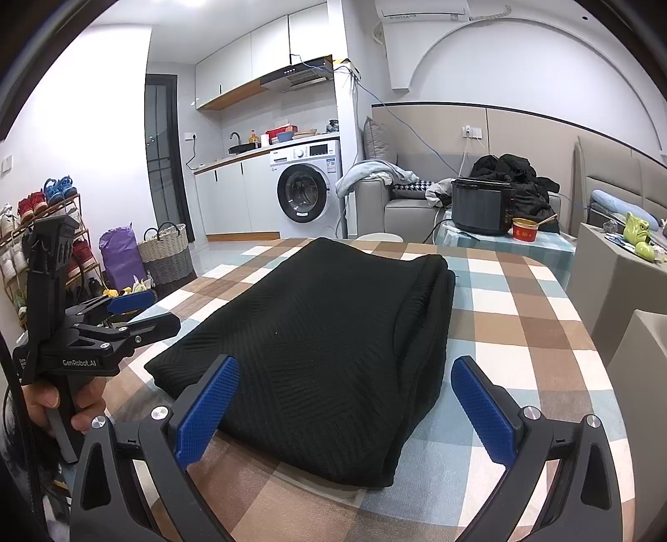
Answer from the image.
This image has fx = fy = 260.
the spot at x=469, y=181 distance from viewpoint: 93 cm
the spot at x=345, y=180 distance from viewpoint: 175 cm
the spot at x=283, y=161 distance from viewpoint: 213 cm
